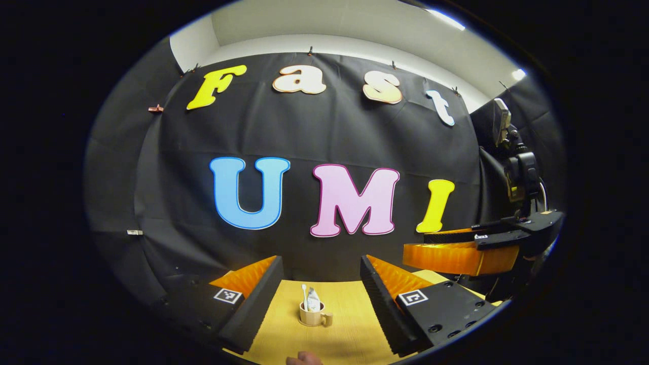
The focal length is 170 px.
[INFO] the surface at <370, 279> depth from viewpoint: 3.8in
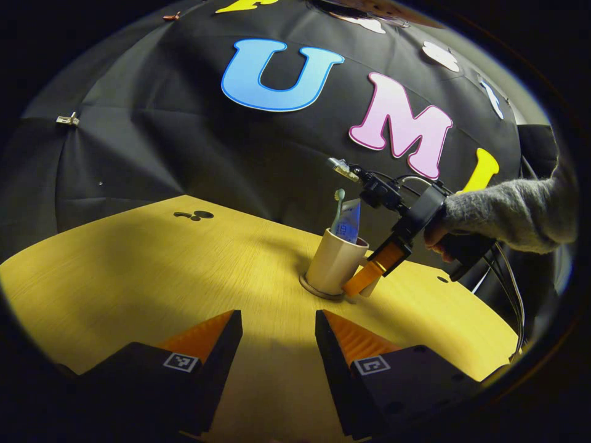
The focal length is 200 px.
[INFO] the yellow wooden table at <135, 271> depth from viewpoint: 7.2in
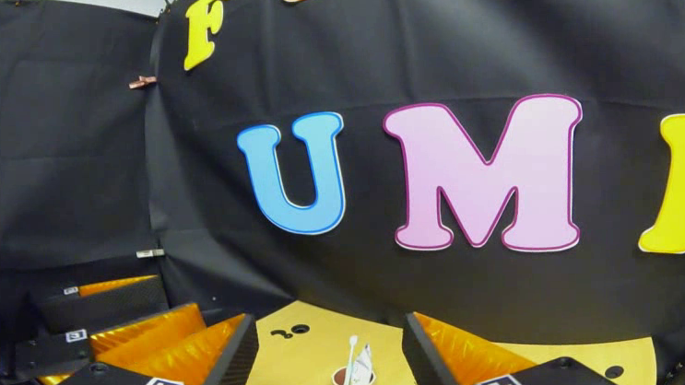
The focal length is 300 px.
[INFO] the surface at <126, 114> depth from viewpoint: 31.6in
